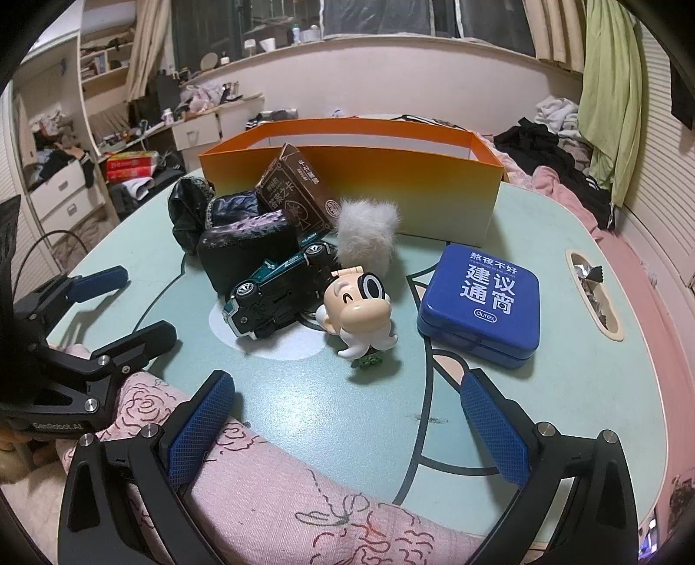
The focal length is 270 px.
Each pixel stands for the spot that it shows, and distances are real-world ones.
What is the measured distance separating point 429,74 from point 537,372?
4.692 ft

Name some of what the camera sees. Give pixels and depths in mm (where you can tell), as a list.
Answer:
- green toy car (278,287): 128 mm
- grey fluffy ball (369,235): 127 mm
- big-headed figurine (361,304): 106 mm
- pink quilt (278,491)
- blue tin (482,300): 122 mm

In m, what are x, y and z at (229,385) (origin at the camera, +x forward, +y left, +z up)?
(0.102, 0.050, -0.038)

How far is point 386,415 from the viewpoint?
0.11 m

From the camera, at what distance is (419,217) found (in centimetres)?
18.3

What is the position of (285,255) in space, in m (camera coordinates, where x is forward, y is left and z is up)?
(0.141, 0.033, 0.022)

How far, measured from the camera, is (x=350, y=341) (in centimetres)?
11.1

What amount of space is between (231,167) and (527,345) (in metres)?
0.23

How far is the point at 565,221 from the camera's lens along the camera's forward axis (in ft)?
0.76

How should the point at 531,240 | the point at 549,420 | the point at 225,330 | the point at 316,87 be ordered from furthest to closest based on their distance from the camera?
the point at 316,87 → the point at 531,240 → the point at 225,330 → the point at 549,420

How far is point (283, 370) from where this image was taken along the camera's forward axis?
0.12 meters

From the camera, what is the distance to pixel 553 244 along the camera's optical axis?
19.7 cm

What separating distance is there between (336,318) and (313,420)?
4.6 centimetres

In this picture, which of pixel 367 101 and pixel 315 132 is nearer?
pixel 315 132

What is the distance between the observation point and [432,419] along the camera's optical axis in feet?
0.34

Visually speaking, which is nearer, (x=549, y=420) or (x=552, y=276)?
(x=549, y=420)

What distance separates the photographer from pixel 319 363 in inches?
5.02

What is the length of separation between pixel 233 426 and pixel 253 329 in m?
0.05
